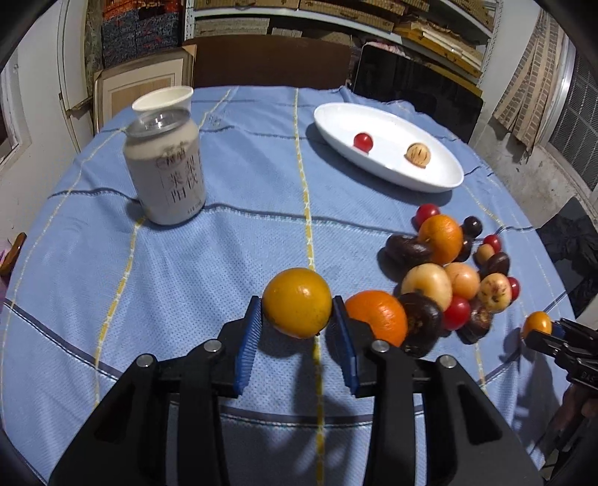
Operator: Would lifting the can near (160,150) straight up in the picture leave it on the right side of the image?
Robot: no
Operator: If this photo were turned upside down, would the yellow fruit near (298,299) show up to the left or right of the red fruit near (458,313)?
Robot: right
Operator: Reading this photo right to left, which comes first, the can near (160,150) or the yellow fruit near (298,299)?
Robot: the yellow fruit
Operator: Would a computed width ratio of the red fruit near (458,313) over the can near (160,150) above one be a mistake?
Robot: yes
